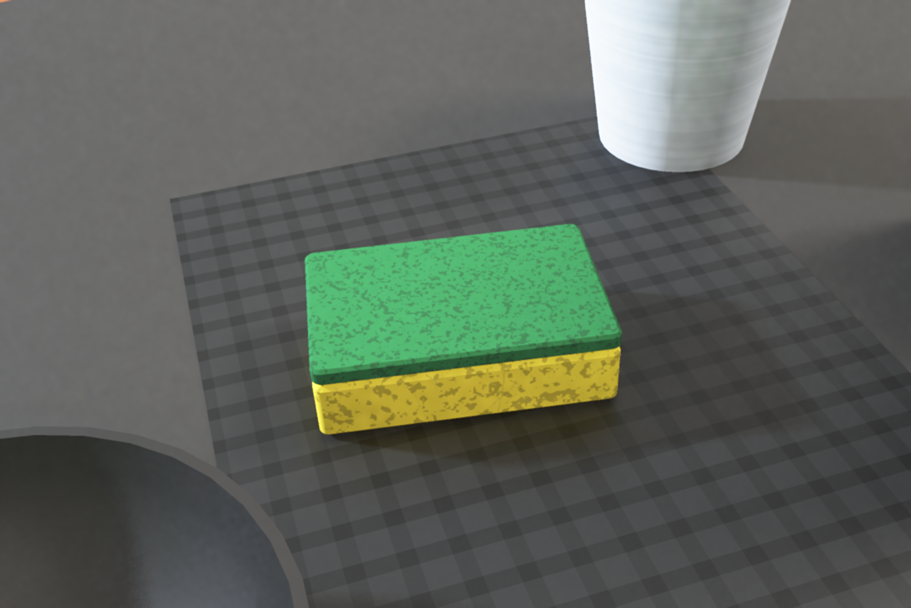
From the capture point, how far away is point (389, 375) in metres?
0.298

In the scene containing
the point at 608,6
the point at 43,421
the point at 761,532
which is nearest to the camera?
the point at 761,532

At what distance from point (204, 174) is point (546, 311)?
0.191 meters

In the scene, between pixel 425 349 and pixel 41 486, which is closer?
pixel 41 486

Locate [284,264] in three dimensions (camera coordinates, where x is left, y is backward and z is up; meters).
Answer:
(0.064, -0.382, 0.015)

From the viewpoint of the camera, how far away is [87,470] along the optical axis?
260 millimetres

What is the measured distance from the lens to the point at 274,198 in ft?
1.369

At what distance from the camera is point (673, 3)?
366mm

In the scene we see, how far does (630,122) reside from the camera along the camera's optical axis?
41.2cm

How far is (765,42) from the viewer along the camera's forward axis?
387 mm

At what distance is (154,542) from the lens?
0.256 meters

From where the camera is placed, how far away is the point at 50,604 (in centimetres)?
25.8

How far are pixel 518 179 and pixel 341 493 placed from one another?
175mm

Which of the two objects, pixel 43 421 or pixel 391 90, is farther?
pixel 391 90

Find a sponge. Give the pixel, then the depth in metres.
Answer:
(457,328), 0.307 metres

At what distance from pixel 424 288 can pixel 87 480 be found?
4.54 inches

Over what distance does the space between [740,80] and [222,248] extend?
8.20 inches

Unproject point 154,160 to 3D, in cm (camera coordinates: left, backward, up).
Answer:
(13.1, -44.5, 6.2)
